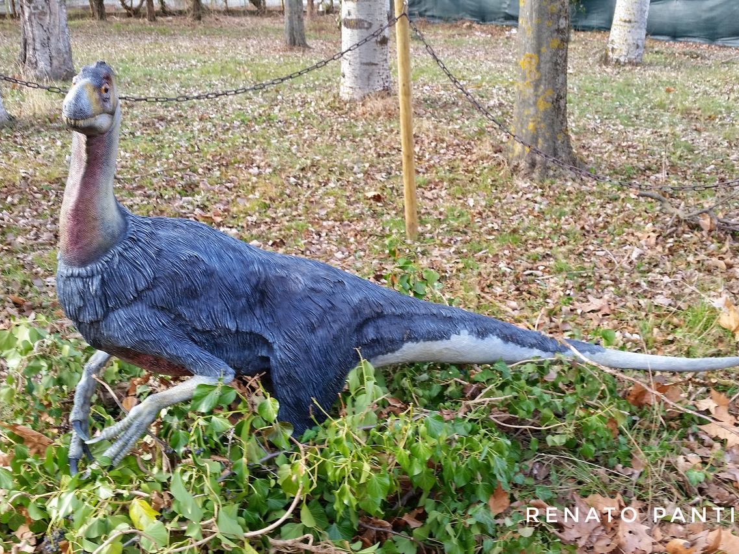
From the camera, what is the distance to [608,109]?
8991 mm

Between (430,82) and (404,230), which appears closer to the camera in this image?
(404,230)

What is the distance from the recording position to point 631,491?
2875 mm

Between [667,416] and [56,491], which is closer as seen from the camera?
[56,491]

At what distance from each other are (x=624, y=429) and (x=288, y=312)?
175 cm

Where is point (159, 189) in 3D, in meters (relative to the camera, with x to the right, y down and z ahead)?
(-1.96, -0.82, 6.03)

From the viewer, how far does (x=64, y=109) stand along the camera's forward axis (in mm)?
2097

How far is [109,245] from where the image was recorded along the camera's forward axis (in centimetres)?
225

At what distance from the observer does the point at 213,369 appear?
233 centimetres

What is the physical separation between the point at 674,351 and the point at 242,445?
271cm

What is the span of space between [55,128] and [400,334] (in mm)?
6187

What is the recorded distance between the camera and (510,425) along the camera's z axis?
2999 mm

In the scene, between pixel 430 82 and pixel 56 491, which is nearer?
pixel 56 491

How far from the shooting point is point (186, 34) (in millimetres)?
15855

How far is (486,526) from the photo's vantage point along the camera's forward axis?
8.21 feet

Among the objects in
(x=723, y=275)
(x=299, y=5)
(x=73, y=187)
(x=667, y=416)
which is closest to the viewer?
(x=73, y=187)

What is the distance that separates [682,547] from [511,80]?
909 centimetres

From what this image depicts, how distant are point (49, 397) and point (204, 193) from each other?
3.26 meters

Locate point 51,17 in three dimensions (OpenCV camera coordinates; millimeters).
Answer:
(-4363, -3554, 8889)

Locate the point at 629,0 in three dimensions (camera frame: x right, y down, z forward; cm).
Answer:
(485, -517, 1184)

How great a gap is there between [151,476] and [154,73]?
917 centimetres

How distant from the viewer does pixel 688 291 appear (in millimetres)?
4497

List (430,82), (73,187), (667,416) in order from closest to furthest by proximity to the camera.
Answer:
(73,187), (667,416), (430,82)
